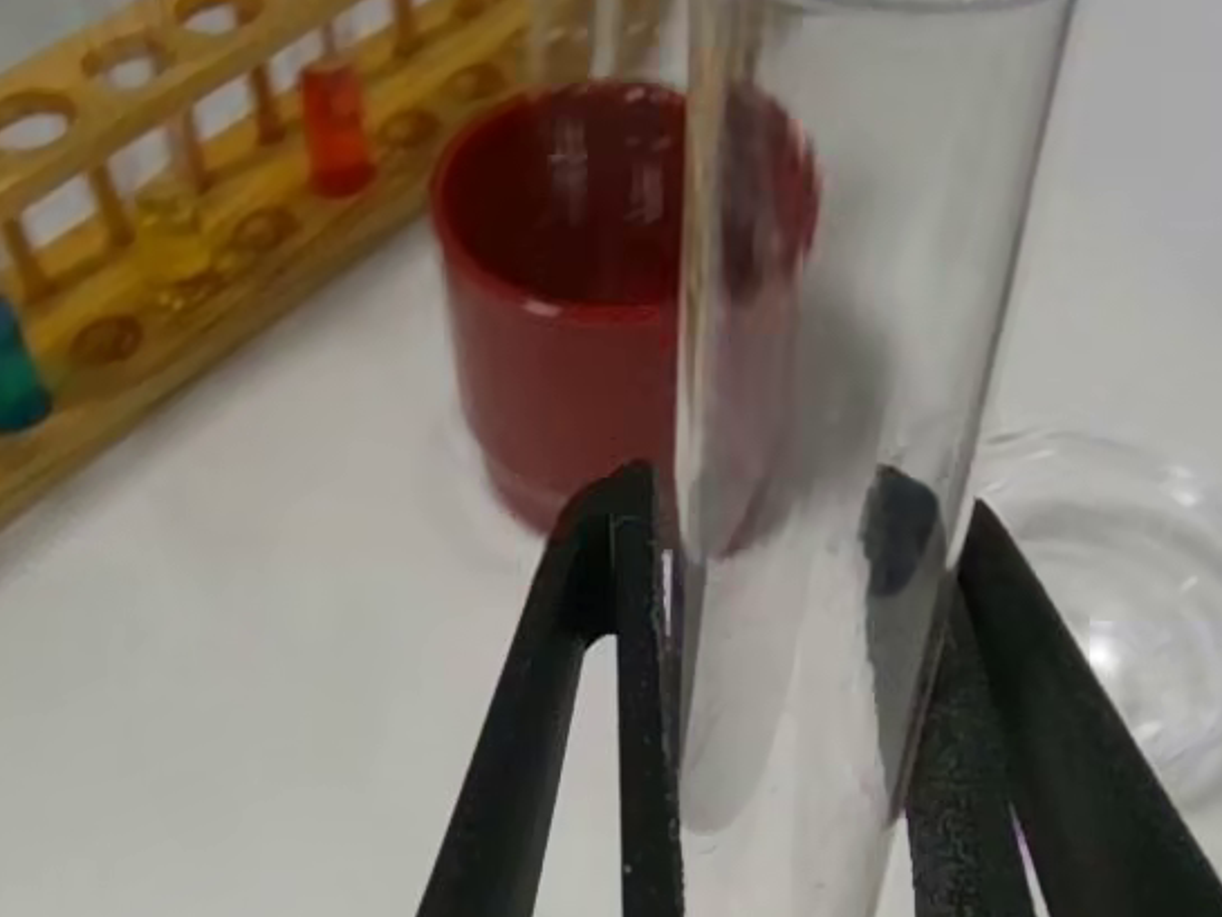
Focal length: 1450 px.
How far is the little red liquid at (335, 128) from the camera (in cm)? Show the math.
Real size ≈ 4.0 cm
Edge pixels: (324, 58), (346, 196)
Apparent size = √((346 - 324)² + (196 - 58)²) = 140 px
Depth = focal length × real size / apparent size = 1450 × 4.0 / 140 = 41.4 cm
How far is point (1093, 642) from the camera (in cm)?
35.4
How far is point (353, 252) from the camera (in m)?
0.43
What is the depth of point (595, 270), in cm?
35.9
